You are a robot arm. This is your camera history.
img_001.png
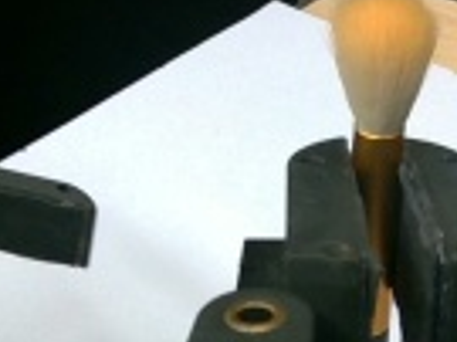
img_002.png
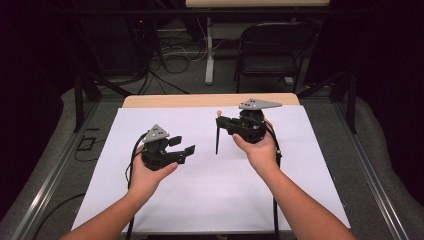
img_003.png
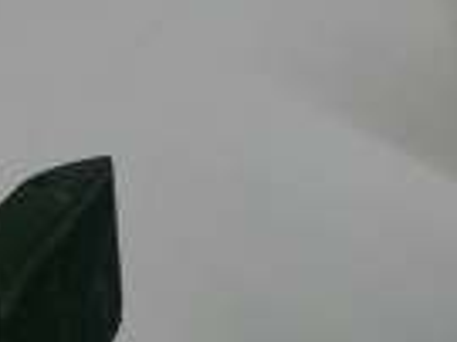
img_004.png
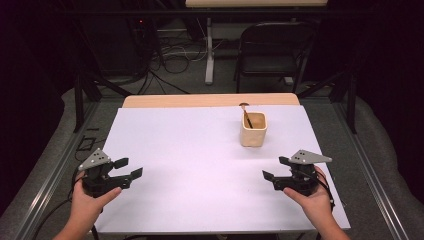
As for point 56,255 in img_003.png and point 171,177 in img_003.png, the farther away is point 171,177 in img_003.png.
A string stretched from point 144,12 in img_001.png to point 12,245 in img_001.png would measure 1228 mm.
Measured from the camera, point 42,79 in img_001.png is 1308 mm away.
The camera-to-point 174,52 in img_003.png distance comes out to 291 mm.
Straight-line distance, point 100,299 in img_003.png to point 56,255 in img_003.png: 12 mm.
